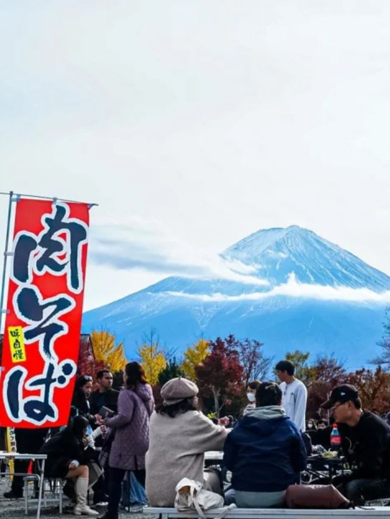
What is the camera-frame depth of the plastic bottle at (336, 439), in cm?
1028.1
